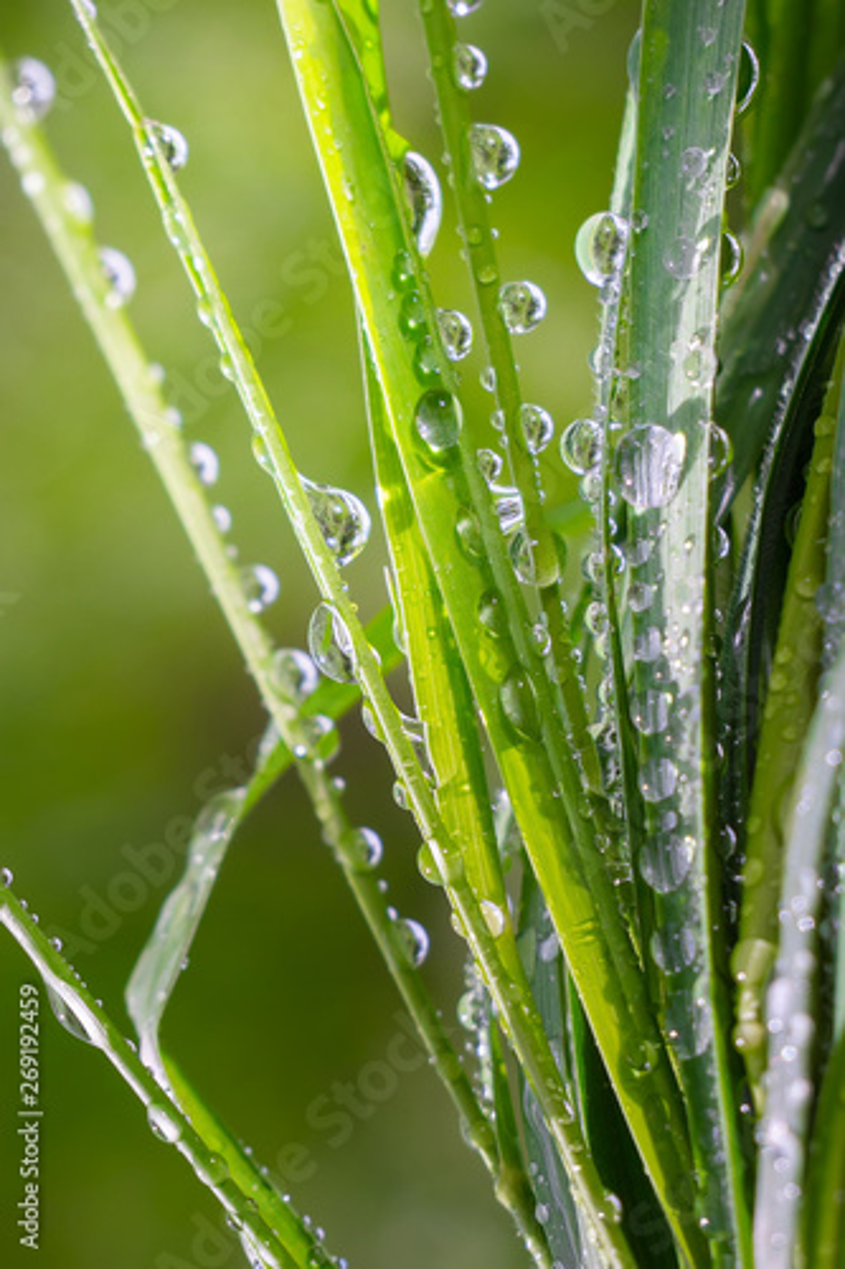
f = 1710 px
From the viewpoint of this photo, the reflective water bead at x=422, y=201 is 7.3 centimetres away.
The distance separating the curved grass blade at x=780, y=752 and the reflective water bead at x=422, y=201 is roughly 2.8 centimetres.
